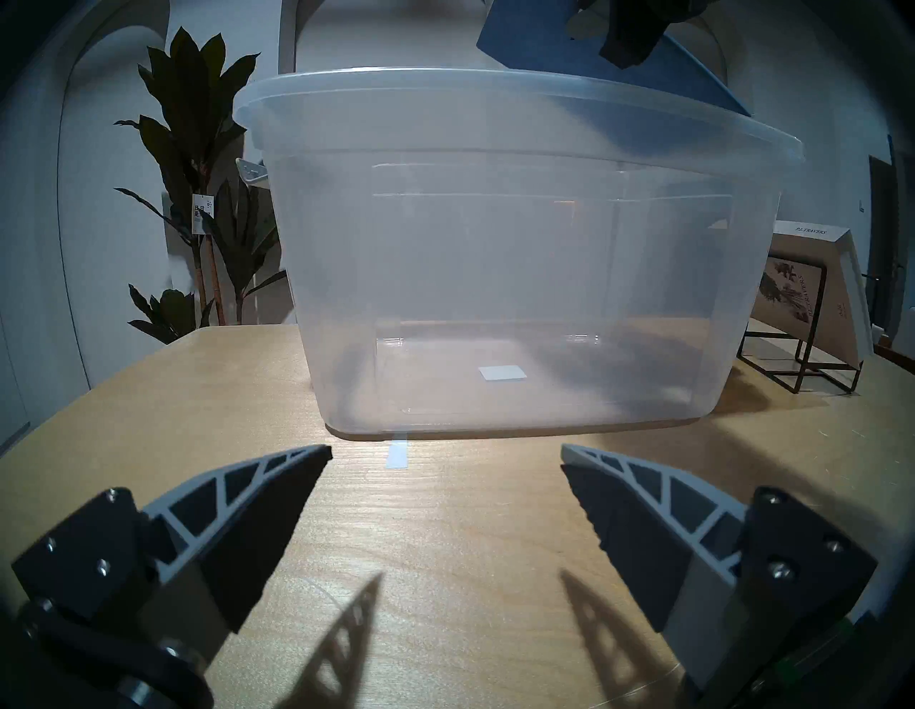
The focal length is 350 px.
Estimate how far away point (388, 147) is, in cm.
17.9
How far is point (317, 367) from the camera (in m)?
0.24
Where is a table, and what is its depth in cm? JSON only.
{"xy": [447, 544], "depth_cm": 17.2}
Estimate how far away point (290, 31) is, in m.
1.09
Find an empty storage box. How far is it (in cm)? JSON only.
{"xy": [493, 246], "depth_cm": 20.8}
